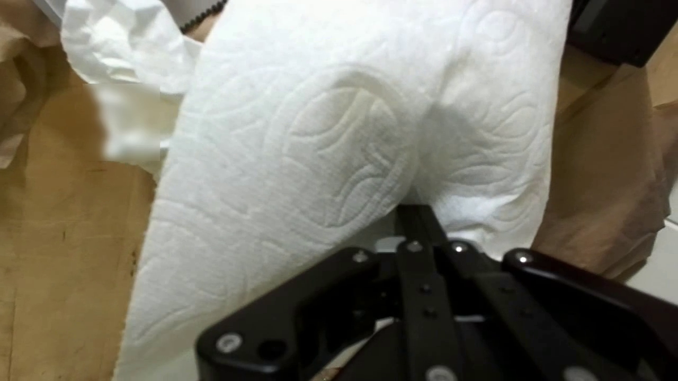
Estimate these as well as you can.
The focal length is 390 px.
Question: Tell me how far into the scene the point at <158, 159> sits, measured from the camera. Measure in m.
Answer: 0.175

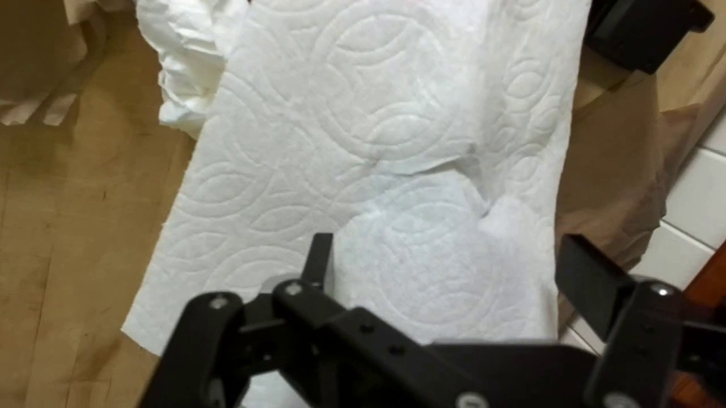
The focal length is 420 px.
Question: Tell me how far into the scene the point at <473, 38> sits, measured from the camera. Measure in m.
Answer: 0.153

